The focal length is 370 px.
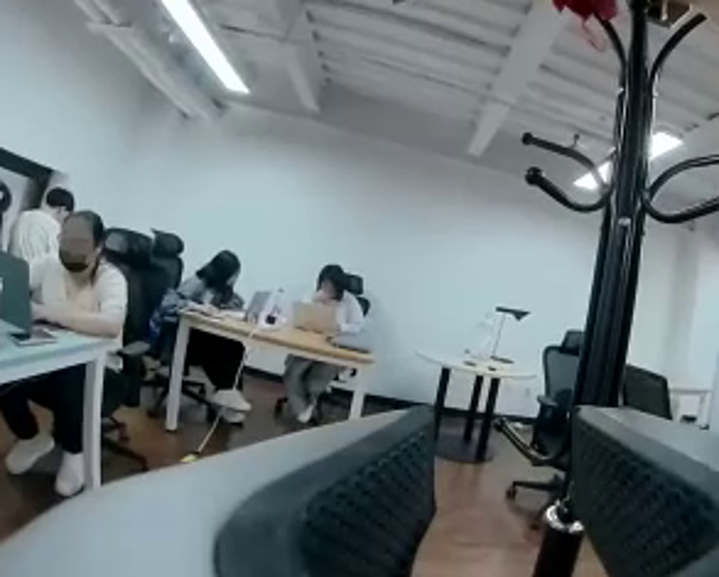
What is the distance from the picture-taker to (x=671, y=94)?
174.0 cm

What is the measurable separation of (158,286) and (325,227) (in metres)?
1.551

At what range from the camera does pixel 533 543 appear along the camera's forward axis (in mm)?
1595

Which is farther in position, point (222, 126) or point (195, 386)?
point (222, 126)

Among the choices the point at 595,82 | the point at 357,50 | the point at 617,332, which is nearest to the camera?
the point at 617,332

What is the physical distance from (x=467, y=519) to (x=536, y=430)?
64.3 centimetres

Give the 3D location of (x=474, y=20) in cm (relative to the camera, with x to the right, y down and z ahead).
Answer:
(62.2, -171.1, 192.8)

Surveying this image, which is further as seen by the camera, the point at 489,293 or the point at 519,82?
the point at 489,293

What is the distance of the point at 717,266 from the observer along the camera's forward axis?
2984 millimetres

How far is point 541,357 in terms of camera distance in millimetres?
3366

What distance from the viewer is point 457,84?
8.943 ft

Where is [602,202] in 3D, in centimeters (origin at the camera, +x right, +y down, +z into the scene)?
(27.2, -9.6, 35.2)

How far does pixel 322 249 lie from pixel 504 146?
81.74 inches

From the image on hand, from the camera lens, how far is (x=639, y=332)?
3253mm

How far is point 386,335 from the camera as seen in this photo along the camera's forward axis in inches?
138.92

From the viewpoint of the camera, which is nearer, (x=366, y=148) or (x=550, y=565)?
(x=550, y=565)

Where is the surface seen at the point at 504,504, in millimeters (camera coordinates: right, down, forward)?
(768, 1330, 1992)

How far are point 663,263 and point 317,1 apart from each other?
428.5 centimetres

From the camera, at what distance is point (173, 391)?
91.58 inches

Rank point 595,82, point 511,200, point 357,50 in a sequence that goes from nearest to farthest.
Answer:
1. point 595,82
2. point 357,50
3. point 511,200

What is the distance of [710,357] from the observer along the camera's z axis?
300.5 centimetres

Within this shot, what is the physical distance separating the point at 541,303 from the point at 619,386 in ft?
11.017

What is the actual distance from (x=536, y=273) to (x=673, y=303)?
1820mm
